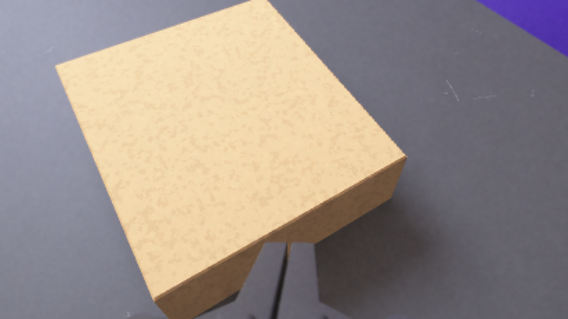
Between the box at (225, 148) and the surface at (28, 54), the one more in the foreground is the box at (225, 148).
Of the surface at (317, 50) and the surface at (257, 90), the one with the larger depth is the surface at (317, 50).
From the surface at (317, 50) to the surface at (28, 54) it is seventeen centimetres.
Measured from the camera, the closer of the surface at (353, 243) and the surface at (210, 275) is the surface at (210, 275).
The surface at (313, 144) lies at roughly eighteen centimetres from the camera.
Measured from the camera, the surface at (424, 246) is twenty centimetres away.
